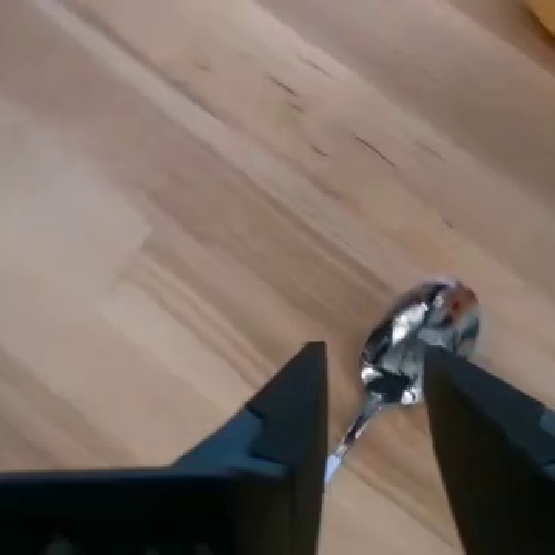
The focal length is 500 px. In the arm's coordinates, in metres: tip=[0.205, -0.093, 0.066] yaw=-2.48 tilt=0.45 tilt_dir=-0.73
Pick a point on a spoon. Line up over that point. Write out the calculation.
Spoon: at (421, 327)
Where the gripper would land: (386, 347)
Error right in the picture ≈ 0.012 m
Error up in the picture ≈ 0.007 m
Picture right, in the arm's axes = (cos(yaw), sin(yaw)) = (cos(-2.48), sin(-2.48)) = (-0.789, -0.614)
Picture up, in the arm's axes = (-sin(yaw), cos(yaw)) = (0.614, -0.789)
Move = error right × picture right + error up × picture up = 0.012 × (-0.789, -0.614) + 0.007 × (0.614, -0.789) = (-0.005, -0.013) m
Goal = tip + move = (0.205, -0.093) + (-0.005, -0.013) = (0.200, -0.106) m
Distance to move = √((-0.005)² + (-0.013)²) = 0.014 m
Lined up before moving (within 0.02 m)? 0.014 < 0.02, so yes
